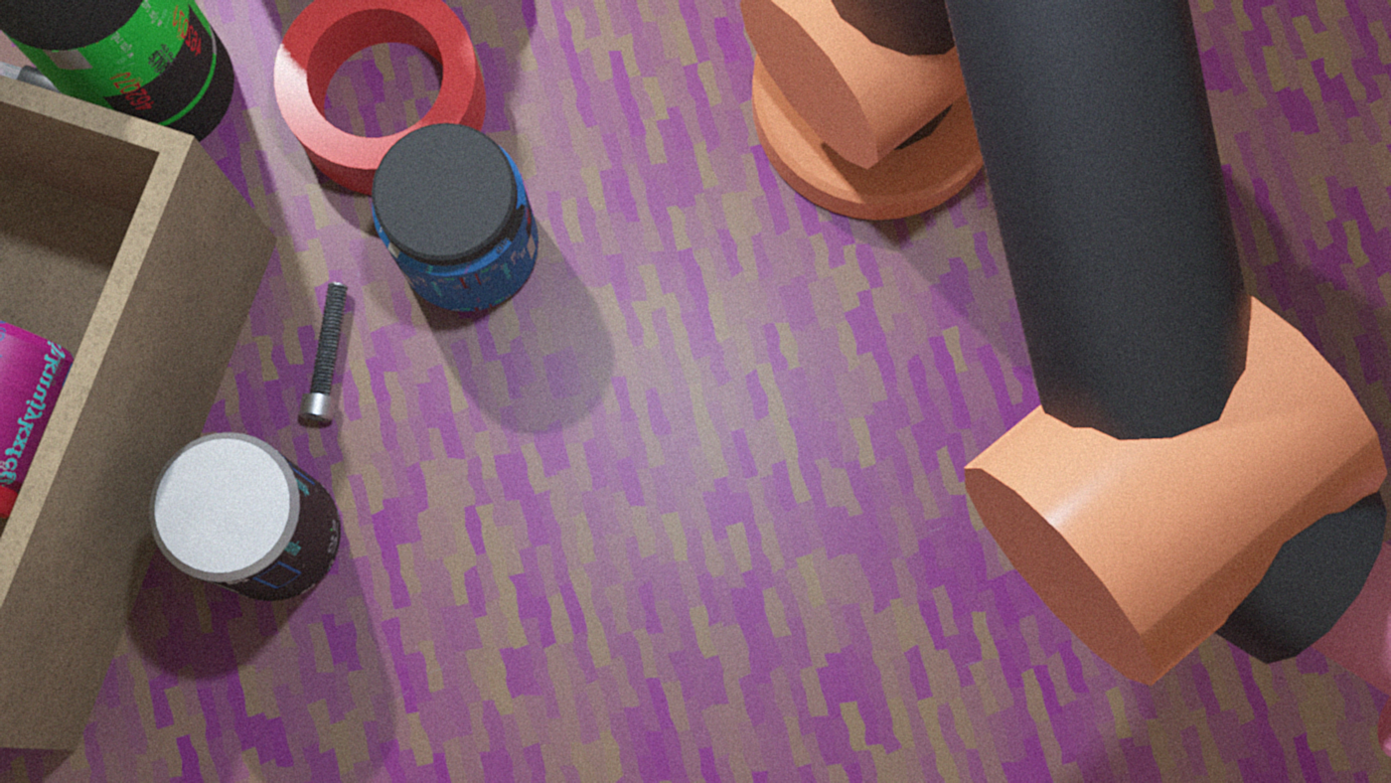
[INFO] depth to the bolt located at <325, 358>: 39.5 inches
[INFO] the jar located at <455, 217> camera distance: 36.6 inches
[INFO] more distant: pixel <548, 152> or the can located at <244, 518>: Pixel <548, 152>
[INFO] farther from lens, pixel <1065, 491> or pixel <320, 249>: Pixel <320, 249>
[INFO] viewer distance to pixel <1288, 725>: 38.2 inches
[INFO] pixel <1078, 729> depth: 38.2 inches
